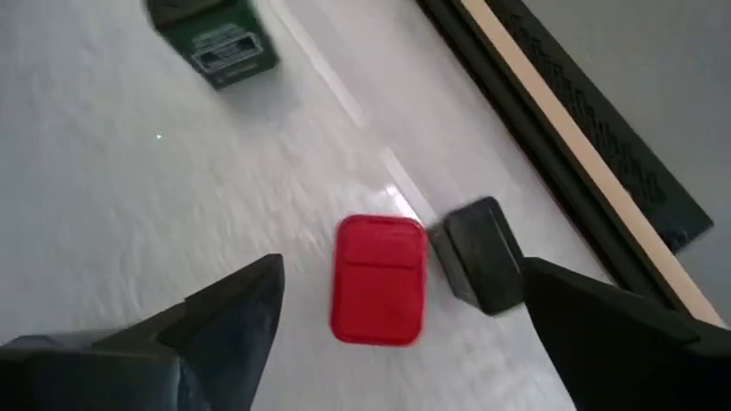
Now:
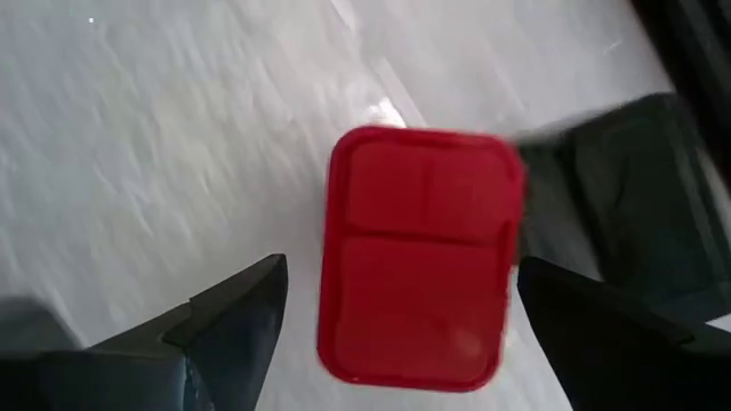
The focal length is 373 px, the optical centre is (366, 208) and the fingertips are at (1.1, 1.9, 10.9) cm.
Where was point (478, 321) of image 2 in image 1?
[410, 307]
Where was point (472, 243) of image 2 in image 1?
[405, 268]
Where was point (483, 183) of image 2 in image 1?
[408, 239]
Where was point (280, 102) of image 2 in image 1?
[307, 200]
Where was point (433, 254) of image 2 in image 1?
[387, 273]
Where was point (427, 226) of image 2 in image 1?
[384, 260]
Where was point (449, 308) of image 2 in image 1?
[396, 301]
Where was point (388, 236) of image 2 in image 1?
[365, 266]
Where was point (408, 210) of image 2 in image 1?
[374, 253]
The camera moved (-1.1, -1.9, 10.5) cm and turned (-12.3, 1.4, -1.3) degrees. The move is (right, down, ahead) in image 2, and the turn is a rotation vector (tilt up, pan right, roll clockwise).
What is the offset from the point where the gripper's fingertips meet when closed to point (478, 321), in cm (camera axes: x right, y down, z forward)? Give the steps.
In image 1: (410, 307)
Lens distortion: small
With the camera's turn undone = (410, 307) rotated by (12.3, -1.4, 1.3) degrees = (398, 225)
Disparity in y = 225 − 321 = -96 px
Pixels from centre = 225 − 208 = 17 px
Depth = (focal length × move down − pixels from centre × move ahead) / disparity = (373 × (-1.9) − 17 × 10.5) / (-96) = (-708.7 − 178.5) / (-96) = -887.2 / (-96) = 9.2 cm
Right of the camera = (x − centre x) × depth / focal length = (478 − 366) × 9.2 / 373 = 2.8 cm
Down from the camera = (y − centre y) × depth / focal length = (321 − 208) × 9.2 / 373 = 2.8 cm
From the fingertips = (right, down, depth) − fingertips = (2.8, 2.8, 9.2) − (1.1, 1.9, 10.9) = (1.7, 0.9, -1.7) cm
Between the fingers? yes
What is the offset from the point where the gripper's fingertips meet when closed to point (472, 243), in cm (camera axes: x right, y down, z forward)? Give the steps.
In image 1: (405, 268)
Lens distortion: small
With the camera's turn undone = (405, 268) rotated by (12.3, -1.4, 1.3) degrees = (395, 188)
Disparity in x = 395 − 472 = -77 px
Pixels from centre = 395 − 366 = 29 px
Depth = (focal length × move right − pixels from centre × move ahead) / disparity = (373 × (-1.1) − 29 × 10.5) / (-77) = (-410.3 − 304.5) / (-77) = -714.8 / (-77) = 9.3 cm
Right of the camera = (x − centre x) × depth / focal length = (472 − 366) × 9.3 / 373 = 2.6 cm
Down from the camera = (y − centre y) × depth / focal length = (243 − 208) × 9.3 / 373 = 0.9 cm
From the fingertips = (right, down, depth) − fingertips = (2.6, 0.9, 9.3) − (1.1, 1.9, 10.9) = (1.5, -1.0, -1.6) cm
Between the fingers? maybe
